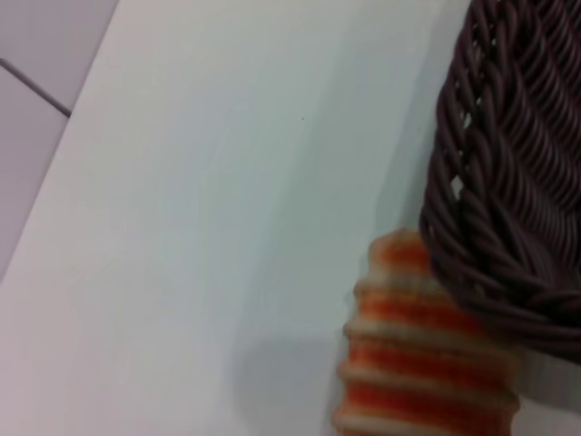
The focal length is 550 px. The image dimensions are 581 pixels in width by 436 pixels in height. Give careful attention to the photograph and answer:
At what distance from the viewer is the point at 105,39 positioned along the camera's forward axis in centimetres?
34.5

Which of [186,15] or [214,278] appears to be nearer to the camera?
[214,278]

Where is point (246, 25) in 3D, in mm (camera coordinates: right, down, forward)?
(-21, -107, 306)

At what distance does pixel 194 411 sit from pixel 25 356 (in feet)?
0.33

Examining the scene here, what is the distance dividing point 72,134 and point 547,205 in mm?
261

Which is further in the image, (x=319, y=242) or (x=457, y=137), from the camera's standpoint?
(x=319, y=242)

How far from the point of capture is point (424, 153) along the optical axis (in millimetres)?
242

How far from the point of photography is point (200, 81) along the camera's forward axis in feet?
1.00

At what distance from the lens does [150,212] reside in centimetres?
28.7

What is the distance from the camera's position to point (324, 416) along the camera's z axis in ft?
0.72

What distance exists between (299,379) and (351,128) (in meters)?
0.12

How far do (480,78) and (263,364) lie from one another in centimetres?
14.5

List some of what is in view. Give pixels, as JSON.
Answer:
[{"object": "bread", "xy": [427, 363]}]

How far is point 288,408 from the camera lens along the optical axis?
227mm

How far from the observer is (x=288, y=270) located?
9.78 inches

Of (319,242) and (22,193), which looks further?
(22,193)

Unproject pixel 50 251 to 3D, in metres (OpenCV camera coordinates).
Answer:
(-0.127, 0.017, 0.302)

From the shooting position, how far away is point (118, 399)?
0.26 meters
